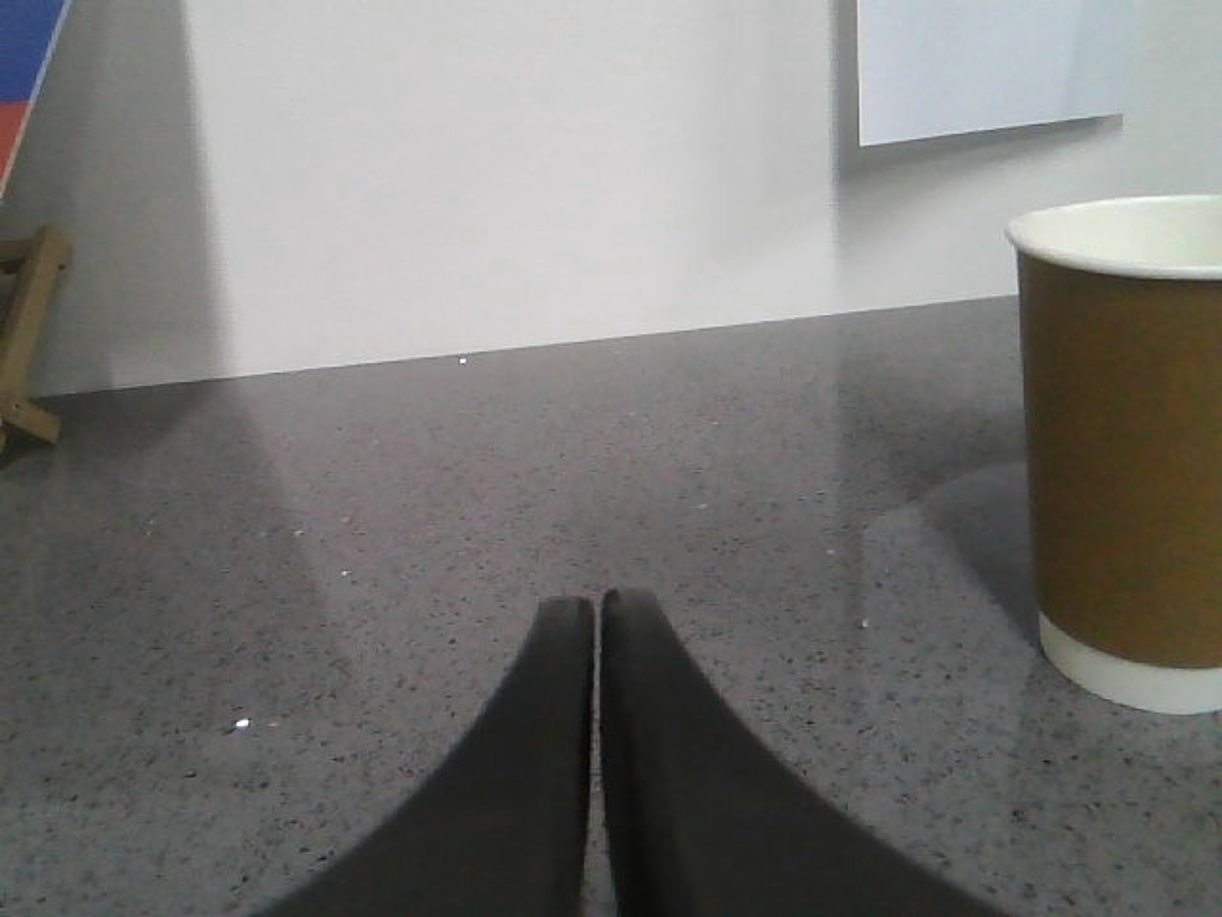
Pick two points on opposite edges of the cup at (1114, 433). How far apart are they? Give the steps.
Actual size ≈ 14.6 cm
Opposite edges: (1114, 199), (1114, 702)
Size in pixels = 702 - 199 = 503 px
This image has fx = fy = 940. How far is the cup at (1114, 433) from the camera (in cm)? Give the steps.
Distance = focal length * actual size / size in pixels = 940 * 14.6 / 503 = 27.3 cm
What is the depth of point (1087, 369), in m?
0.249
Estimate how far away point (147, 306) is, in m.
0.654
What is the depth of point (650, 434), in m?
0.450
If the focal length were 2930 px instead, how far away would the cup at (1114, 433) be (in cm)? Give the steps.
Distance = focal length * actual size / size in pixels = 2930 * 14.6 / 503 = 85.0 cm
